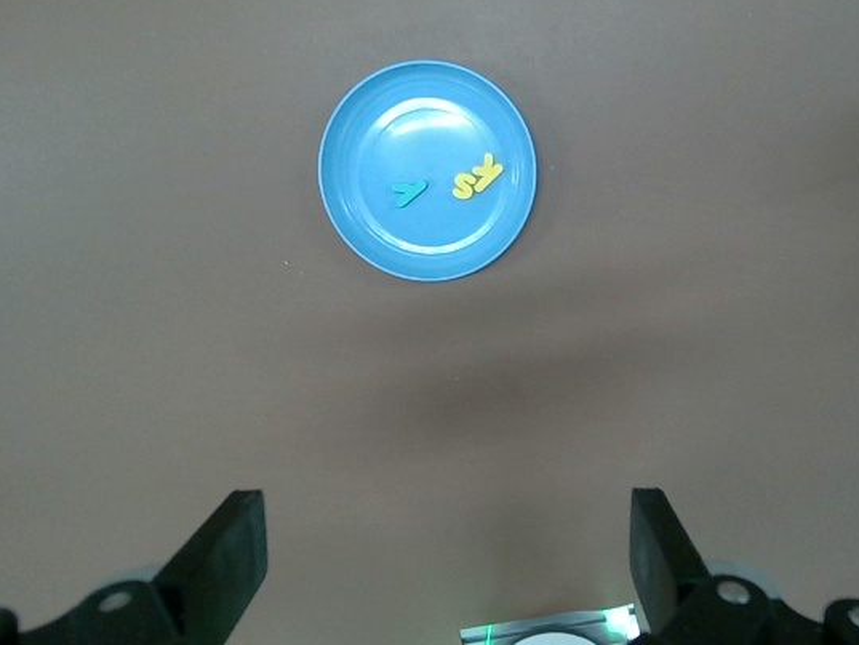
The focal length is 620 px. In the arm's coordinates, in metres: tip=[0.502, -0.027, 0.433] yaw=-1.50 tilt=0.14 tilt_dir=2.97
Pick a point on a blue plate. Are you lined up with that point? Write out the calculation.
Blue plate: pixel (355, 220)
Going straight down, the gripper lands at: (494, 231)
Offset right in the picture ≈ -0.128 m
Offset up in the picture ≈ 0.013 m
Picture right, in the arm's axes = (cos(yaw), sin(yaw)) = (cos(-1.50), sin(-1.50)) = (0.071, -0.997)
Picture up, in the arm's axes = (-sin(yaw), cos(yaw)) = (0.997, 0.071)
Move = offset right × picture right + offset up × picture up = -0.128 × (0.071, -0.997) + 0.013 × (0.997, 0.071) = (0.004, 0.129) m
Target = tip + move = (0.502, -0.027) + (0.004, 0.129) = (0.506, 0.102) m
Length of the move = √(0.004² + 0.129²) = 0.129 m
Lined up (within 0.02 m)? 0.129 ≥ 0.02, so no
